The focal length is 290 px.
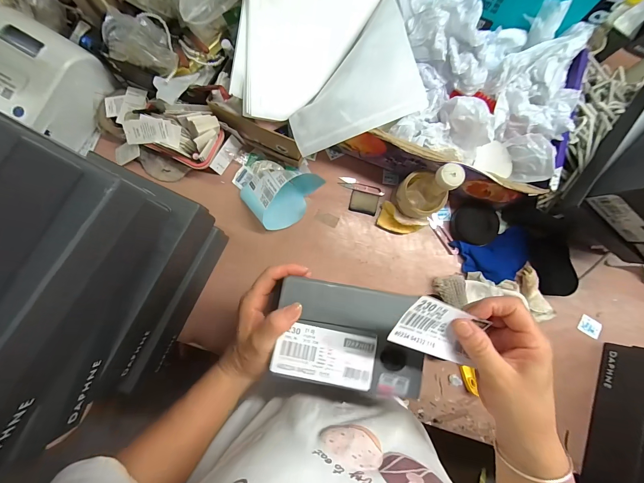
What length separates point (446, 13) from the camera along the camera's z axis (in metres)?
0.45

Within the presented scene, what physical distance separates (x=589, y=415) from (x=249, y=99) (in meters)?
0.88

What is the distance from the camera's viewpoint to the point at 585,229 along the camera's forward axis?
1.709ft

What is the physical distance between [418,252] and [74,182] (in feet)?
1.85

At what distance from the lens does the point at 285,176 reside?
0.53m

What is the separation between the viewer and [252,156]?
61.2cm

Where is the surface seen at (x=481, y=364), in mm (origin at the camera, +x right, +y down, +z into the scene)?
(134, 103, 242)

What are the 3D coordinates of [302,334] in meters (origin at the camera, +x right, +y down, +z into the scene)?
(-0.019, 0.093, 0.290)

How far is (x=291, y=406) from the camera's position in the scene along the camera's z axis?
0.32 m

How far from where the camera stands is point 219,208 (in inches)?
24.03

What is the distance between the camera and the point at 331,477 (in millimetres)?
219

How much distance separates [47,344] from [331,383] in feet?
0.82

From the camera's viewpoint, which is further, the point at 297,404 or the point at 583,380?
the point at 583,380

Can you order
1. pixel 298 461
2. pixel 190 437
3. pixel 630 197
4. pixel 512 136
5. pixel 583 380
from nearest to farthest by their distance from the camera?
pixel 298 461
pixel 190 437
pixel 630 197
pixel 512 136
pixel 583 380

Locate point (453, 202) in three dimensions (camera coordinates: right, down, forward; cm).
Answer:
(28.5, -8.5, 62.6)

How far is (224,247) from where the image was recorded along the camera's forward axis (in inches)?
22.78

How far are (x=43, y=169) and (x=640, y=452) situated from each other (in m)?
0.89

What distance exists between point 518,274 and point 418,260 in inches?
8.49

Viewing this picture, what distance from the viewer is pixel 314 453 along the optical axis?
238mm

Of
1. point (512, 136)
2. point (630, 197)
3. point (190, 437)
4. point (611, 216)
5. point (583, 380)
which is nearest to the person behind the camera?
point (190, 437)

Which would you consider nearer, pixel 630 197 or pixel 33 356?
pixel 33 356

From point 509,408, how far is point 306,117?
18.88 inches

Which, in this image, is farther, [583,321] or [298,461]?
[583,321]
